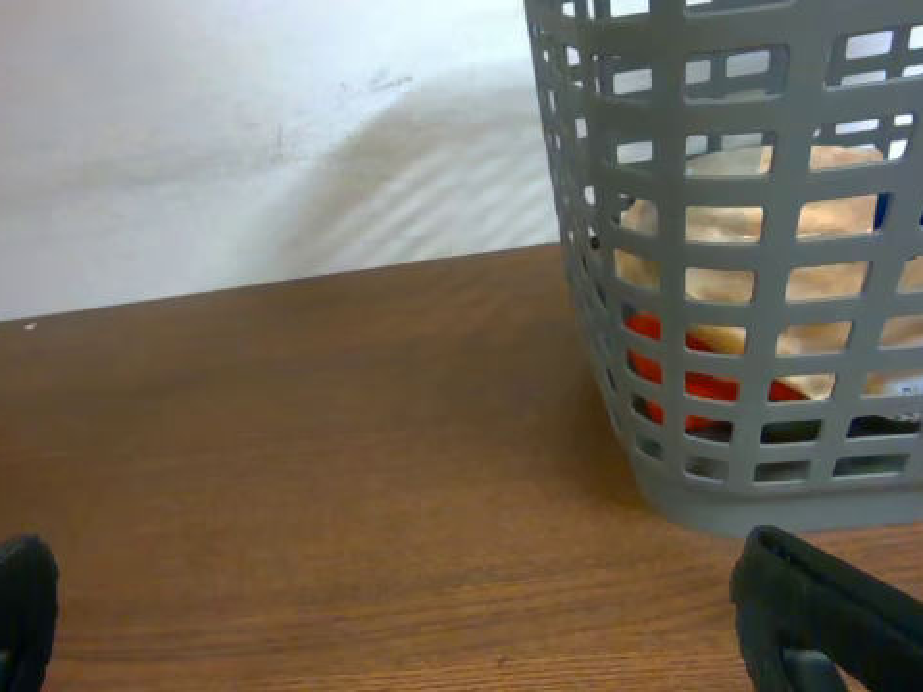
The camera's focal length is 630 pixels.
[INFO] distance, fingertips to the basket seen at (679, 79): 15.8 cm
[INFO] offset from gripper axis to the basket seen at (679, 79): right: 7.5 cm; up: 6.3 cm
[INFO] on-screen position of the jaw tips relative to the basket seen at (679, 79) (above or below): below
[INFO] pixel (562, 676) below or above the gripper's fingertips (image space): below
